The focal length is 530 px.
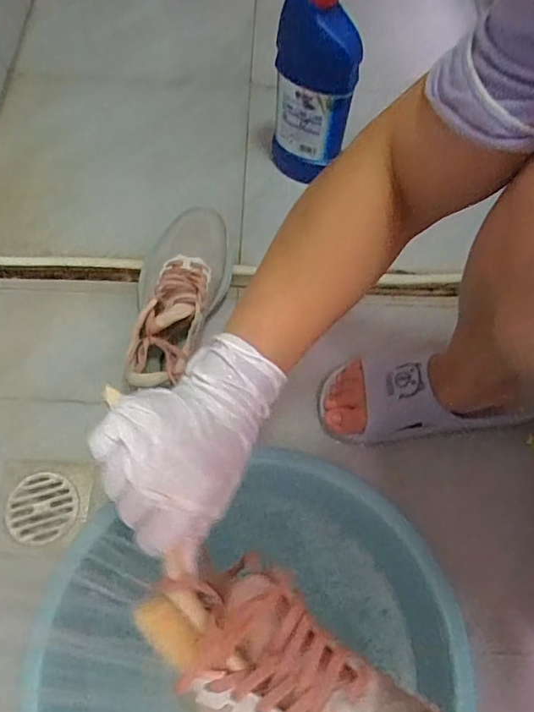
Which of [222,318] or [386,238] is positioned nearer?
[386,238]

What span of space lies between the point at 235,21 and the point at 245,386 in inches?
34.62

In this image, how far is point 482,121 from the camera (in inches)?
10.72

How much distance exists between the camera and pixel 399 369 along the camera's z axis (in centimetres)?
58.7

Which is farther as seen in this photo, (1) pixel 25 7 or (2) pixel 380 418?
(1) pixel 25 7

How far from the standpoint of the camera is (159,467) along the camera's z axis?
1.003 feet

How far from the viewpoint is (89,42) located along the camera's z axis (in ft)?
3.27

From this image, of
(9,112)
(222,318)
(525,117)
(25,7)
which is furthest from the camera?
(25,7)

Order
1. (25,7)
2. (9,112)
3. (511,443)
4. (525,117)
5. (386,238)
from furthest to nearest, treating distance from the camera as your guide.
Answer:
(25,7)
(9,112)
(511,443)
(386,238)
(525,117)

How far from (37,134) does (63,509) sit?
20.95 inches

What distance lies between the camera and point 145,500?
12.06 inches

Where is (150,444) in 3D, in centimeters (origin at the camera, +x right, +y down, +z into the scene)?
(-6.8, 5.2, 31.1)

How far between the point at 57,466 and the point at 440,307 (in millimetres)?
504

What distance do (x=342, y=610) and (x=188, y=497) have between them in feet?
0.90

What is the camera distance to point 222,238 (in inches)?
24.25

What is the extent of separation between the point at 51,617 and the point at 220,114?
0.72 meters

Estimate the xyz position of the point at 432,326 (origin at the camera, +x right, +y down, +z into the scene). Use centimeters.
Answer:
(21.6, -3.8, 69.7)

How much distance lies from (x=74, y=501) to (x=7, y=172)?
45.9 cm

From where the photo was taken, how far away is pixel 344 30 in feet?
1.94

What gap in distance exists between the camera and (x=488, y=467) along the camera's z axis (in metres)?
0.60

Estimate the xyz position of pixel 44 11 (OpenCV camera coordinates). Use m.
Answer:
(-0.371, -0.574, 0.894)

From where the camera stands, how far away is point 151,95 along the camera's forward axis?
76.8cm

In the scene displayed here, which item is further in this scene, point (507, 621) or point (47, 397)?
point (47, 397)
